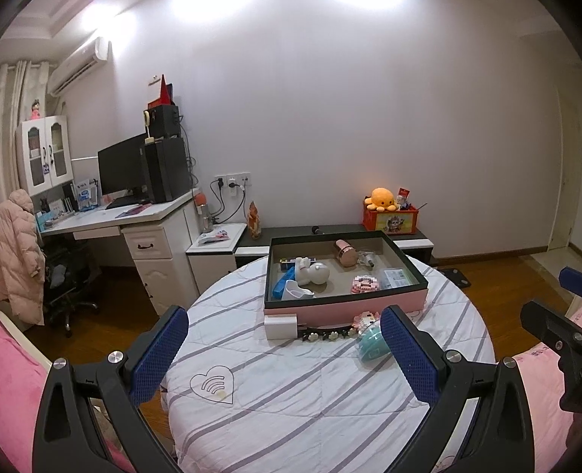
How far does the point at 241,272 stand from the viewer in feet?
1.700

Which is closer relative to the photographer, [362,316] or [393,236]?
[362,316]

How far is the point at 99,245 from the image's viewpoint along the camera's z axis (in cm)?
177.4

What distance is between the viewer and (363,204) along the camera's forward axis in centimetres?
145.4

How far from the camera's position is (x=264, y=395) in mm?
242

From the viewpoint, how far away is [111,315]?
1.310 meters

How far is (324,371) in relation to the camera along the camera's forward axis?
0.273 m

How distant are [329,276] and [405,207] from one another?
110.7 cm

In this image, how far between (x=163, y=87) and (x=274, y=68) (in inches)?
26.69

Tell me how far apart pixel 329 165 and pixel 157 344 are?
144.9cm

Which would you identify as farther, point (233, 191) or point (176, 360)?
point (233, 191)

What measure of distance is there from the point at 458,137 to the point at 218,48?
1758mm

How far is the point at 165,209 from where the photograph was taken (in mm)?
1062

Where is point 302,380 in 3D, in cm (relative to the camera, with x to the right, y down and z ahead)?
(1.7, 18.8, 26.2)

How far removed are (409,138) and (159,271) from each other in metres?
1.739

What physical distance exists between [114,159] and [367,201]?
1753 millimetres

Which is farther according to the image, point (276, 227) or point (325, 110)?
point (276, 227)

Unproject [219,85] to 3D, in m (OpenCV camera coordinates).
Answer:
(-0.440, -0.964, 1.203)

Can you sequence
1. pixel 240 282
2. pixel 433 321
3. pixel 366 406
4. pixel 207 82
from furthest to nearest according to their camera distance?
1. pixel 207 82
2. pixel 240 282
3. pixel 433 321
4. pixel 366 406

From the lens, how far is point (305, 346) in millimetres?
318

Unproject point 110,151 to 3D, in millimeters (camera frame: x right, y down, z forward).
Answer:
(-1287, -619, 1216)

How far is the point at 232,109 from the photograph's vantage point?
4.174ft

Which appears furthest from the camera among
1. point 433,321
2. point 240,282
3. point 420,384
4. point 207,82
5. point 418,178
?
point 418,178
